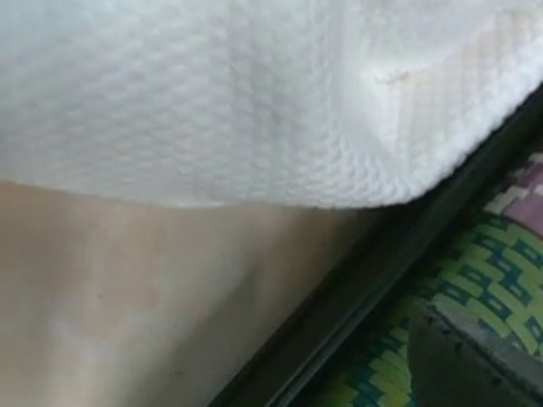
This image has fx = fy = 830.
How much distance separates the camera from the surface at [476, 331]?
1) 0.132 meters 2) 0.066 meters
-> 1
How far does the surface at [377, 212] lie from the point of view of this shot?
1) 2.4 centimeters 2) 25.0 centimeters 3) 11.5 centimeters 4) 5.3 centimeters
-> 2
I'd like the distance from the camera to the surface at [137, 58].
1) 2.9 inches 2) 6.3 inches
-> 2
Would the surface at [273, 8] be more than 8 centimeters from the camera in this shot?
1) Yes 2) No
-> 1
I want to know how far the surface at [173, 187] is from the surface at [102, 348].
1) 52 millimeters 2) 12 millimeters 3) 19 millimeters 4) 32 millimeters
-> 1
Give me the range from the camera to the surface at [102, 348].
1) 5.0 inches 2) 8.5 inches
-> 2
